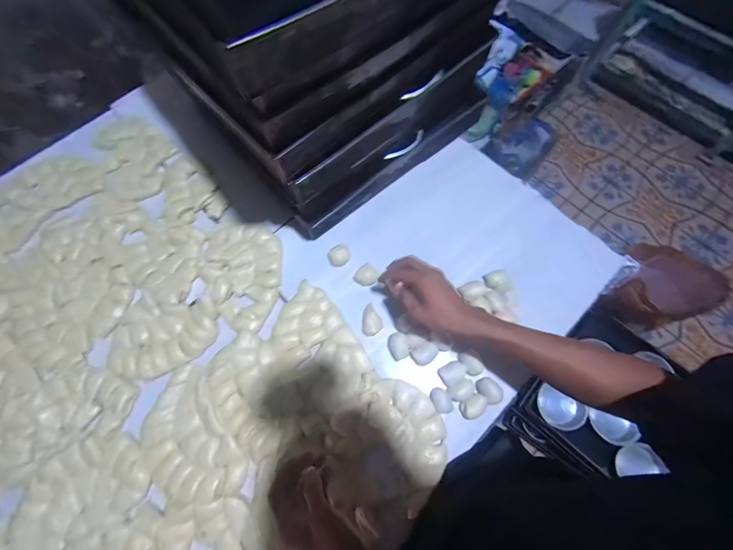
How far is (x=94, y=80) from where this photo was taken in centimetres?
94.9

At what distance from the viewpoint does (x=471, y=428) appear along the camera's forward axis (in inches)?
20.25

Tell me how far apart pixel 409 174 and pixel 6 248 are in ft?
2.55

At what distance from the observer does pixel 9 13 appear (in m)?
0.79

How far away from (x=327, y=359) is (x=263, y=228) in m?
0.27

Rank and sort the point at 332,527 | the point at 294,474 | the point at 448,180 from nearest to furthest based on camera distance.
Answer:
the point at 332,527, the point at 294,474, the point at 448,180

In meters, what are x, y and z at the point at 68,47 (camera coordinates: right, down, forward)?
(-0.821, -0.625, 0.885)

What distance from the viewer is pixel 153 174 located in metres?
0.64

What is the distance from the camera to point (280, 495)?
1.198 feet

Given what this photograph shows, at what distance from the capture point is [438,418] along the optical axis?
1.640 feet

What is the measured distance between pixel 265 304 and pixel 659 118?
8.172 feet

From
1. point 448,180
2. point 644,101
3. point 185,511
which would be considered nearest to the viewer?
point 185,511

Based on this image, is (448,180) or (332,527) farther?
(448,180)

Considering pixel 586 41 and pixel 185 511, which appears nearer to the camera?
pixel 185 511

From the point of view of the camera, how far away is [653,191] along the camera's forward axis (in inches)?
66.64

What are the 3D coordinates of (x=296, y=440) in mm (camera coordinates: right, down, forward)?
(-105, 246, 480)

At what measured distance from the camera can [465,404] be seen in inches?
19.73

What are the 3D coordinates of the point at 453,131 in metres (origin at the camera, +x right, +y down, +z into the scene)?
(0.173, -0.287, 0.643)

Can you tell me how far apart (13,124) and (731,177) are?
2929 millimetres

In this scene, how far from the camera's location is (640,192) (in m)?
1.69

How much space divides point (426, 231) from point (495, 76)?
1193 mm

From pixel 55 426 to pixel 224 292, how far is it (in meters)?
0.31

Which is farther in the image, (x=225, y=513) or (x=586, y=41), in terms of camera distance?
(x=586, y=41)
